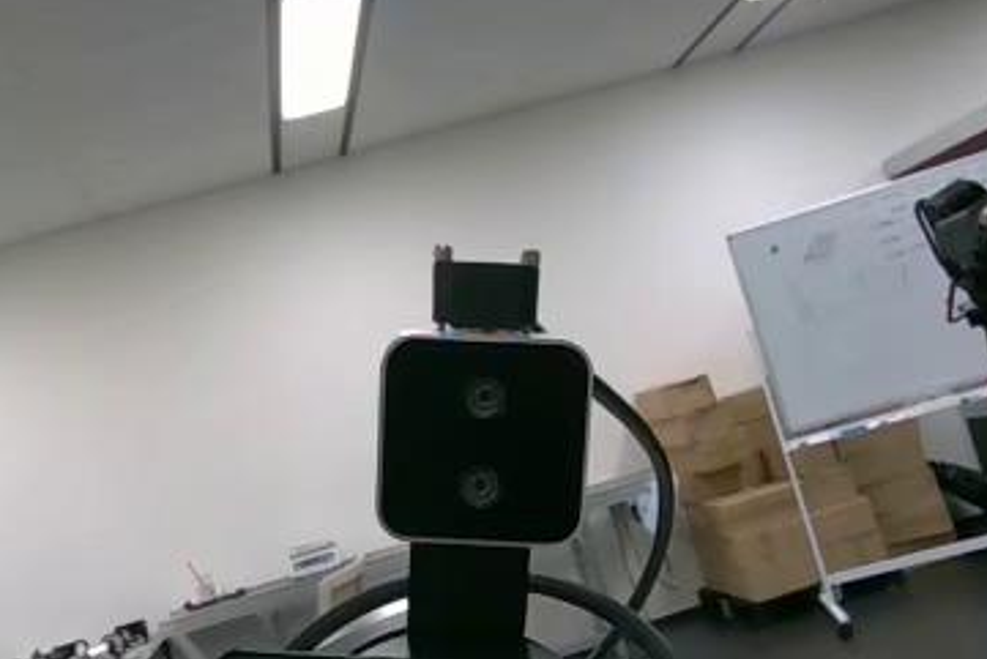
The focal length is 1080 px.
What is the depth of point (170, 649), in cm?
461.6
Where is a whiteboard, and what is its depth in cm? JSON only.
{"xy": [854, 304], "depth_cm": 421.8}
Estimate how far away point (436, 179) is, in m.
5.00
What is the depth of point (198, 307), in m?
4.88
